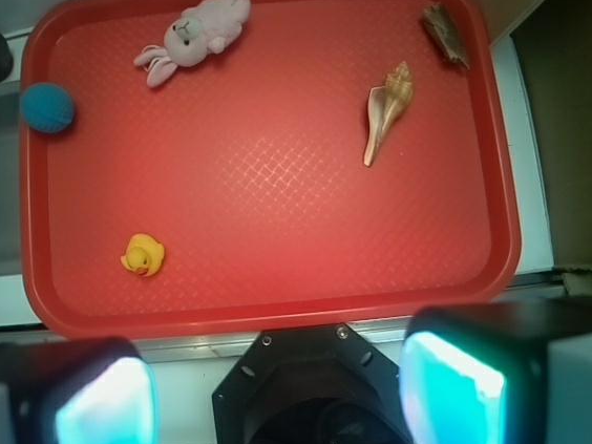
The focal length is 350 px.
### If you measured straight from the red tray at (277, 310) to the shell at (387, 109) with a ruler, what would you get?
0.196m.

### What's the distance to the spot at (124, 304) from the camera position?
0.284m.

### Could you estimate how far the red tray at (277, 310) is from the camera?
0.283m.

